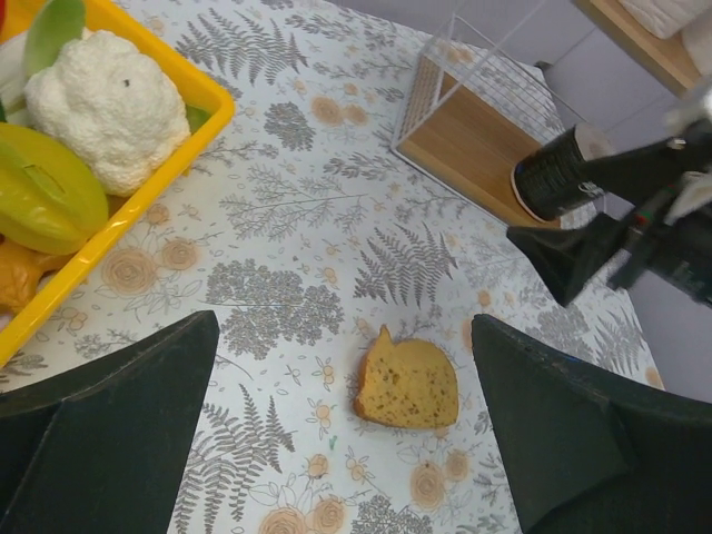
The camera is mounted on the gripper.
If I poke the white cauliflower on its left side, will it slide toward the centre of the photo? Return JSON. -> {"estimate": "yes"}
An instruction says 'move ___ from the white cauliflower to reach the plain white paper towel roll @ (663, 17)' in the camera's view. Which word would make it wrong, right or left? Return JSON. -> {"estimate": "left"}
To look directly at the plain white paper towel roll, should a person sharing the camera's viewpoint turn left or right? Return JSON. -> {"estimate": "right"}
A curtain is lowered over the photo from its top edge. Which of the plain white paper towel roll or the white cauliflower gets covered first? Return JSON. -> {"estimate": "the plain white paper towel roll"}
